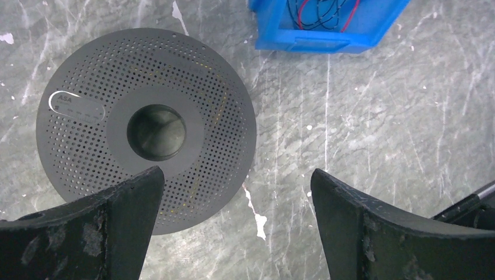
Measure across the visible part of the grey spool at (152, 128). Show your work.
Actual span ≈ 19.8 cm
Edge pixels: (46, 88), (250, 165)
Span in the image = √((250 - 46)² + (165 - 88)²) = 218 px
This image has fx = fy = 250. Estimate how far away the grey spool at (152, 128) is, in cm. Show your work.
Distance from the camera = focal length · actual span / span in the image = 250 · 19.8 / 218 = 22.7 cm
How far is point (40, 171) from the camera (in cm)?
27.2
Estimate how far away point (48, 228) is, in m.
0.062
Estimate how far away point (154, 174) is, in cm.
13.3
